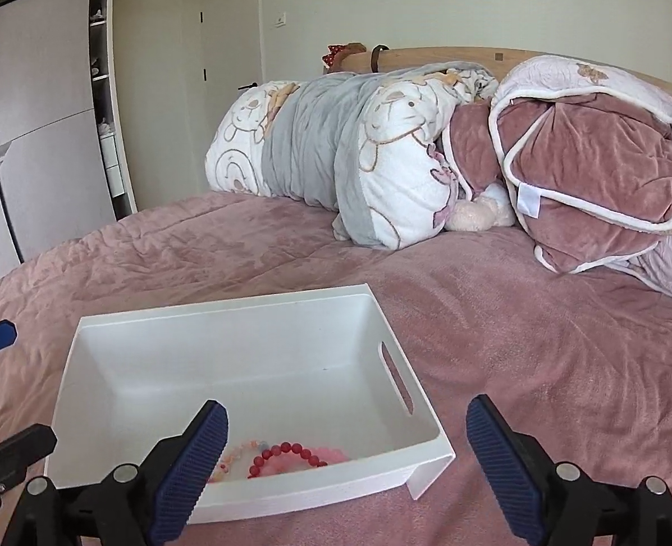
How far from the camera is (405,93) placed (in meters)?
0.609

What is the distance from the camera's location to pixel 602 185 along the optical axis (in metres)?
0.471

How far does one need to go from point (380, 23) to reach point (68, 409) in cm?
166.7

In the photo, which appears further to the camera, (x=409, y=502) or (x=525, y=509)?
(x=409, y=502)

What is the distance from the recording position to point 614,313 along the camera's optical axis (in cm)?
46.0

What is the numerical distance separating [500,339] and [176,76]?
2930 millimetres

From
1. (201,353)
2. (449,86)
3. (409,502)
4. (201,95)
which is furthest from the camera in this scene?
(201,95)

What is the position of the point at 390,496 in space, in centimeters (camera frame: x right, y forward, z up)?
(4.7, 25.4, -19.4)

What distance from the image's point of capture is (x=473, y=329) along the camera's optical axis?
425 mm

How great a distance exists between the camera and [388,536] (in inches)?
8.67

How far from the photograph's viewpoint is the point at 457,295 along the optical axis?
18.68 inches

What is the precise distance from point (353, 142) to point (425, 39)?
905mm

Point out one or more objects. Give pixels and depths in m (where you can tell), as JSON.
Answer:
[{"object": "wardrobe", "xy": [0, 158]}, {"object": "pink bedspread", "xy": [573, 383], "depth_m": 0.355}, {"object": "red bracelet", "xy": [287, 456]}]

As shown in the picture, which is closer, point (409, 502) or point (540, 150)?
point (409, 502)

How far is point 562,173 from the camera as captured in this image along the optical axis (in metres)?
0.524

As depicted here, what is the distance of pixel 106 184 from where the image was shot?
5.823 ft

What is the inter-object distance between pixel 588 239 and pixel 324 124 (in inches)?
26.29

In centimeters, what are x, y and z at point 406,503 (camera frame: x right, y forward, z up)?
(6.1, 24.8, -20.0)
